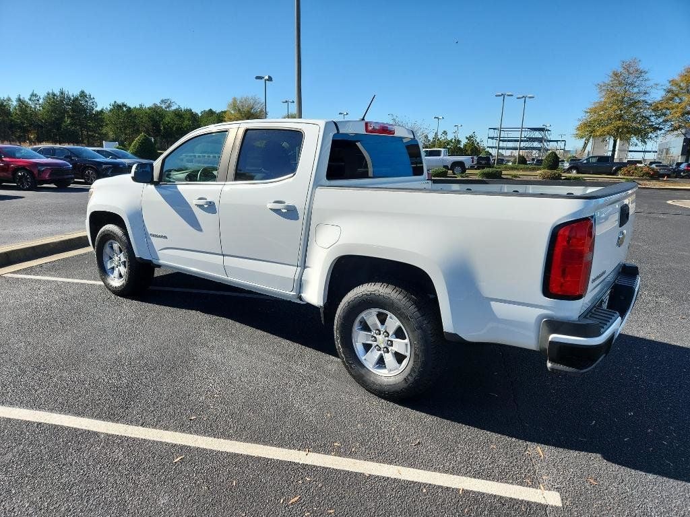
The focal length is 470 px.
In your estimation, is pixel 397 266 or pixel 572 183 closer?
pixel 397 266

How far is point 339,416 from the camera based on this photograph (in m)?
3.05

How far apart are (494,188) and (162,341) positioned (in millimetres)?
3228

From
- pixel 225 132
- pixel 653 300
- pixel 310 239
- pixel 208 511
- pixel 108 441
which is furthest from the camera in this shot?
pixel 653 300

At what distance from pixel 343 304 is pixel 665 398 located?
7.65 feet

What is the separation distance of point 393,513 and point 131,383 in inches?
84.5

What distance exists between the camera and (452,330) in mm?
2832

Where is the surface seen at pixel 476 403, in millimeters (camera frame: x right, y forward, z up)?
(906, 3232, -999)

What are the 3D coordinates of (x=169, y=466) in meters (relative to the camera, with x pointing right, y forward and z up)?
(-0.95, 2.54, -1.12)

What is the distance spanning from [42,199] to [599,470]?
1497 centimetres

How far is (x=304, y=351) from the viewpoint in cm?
402

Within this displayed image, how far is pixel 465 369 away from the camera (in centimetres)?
372

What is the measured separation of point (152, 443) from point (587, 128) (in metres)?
49.2

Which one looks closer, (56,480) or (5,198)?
(56,480)

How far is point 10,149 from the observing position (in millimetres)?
15953

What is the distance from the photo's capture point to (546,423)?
9.87 feet

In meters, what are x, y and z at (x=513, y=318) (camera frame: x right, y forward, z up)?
(0.95, 2.65, -0.34)

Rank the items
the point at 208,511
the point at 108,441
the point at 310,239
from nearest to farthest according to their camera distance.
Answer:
the point at 208,511 < the point at 108,441 < the point at 310,239

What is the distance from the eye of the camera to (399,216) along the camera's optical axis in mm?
2947

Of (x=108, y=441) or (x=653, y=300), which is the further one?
(x=653, y=300)

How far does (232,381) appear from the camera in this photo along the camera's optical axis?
11.4 feet

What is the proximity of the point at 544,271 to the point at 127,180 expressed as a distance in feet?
13.9

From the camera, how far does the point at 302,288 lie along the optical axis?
11.7 feet
